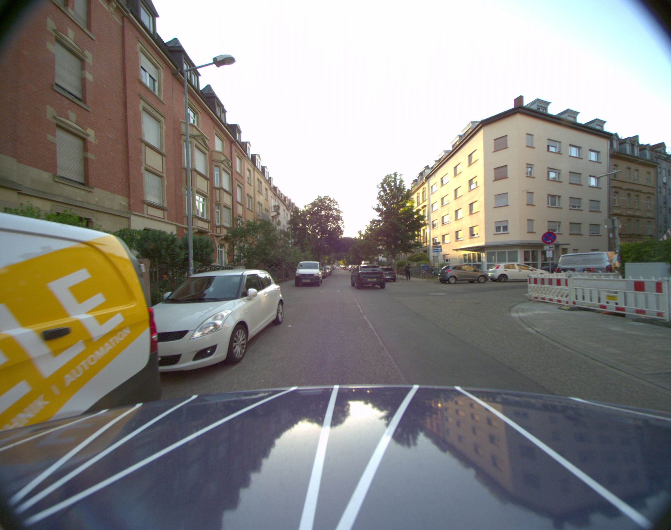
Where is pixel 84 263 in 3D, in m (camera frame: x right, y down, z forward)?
(-1.62, -0.03, 1.52)

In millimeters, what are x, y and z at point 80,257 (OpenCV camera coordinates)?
(-1771, -72, 1627)

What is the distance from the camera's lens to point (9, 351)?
116 cm

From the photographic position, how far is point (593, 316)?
695 cm

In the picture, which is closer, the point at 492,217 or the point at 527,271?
the point at 527,271

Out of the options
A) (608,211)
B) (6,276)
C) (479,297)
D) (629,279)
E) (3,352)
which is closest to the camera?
(3,352)

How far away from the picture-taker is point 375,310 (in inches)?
325

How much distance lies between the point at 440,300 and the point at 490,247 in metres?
18.6

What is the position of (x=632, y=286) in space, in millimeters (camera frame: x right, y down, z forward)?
(7446, 487, 5931)

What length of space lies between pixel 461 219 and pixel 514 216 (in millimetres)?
6955

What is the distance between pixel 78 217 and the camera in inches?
405

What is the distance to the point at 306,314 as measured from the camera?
7934mm

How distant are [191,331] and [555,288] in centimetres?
1071

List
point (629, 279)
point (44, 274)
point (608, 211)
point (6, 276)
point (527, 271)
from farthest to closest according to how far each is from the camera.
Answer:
point (608, 211) > point (527, 271) > point (629, 279) > point (44, 274) > point (6, 276)

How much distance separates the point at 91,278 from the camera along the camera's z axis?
1.62 meters

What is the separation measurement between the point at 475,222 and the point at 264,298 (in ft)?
92.9

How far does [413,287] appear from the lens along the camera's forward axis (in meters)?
16.8

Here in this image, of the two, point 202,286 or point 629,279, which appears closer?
point 202,286

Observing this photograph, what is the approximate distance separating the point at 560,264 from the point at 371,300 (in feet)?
30.6

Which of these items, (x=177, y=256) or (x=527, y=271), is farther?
(x=527, y=271)

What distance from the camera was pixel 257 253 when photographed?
1800cm

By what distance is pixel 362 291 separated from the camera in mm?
14196

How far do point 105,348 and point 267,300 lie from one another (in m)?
3.79
